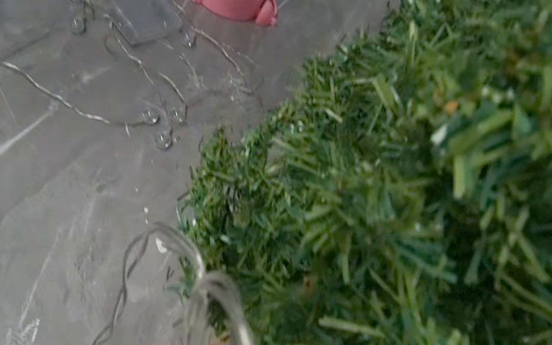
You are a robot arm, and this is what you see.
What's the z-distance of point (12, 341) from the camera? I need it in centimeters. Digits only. 29.6
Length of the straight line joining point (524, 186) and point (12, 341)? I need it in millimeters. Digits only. 320
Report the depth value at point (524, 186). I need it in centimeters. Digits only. 14.3
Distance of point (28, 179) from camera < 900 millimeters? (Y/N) Y
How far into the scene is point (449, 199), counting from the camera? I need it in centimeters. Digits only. 14.7
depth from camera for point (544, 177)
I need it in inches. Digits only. 5.5
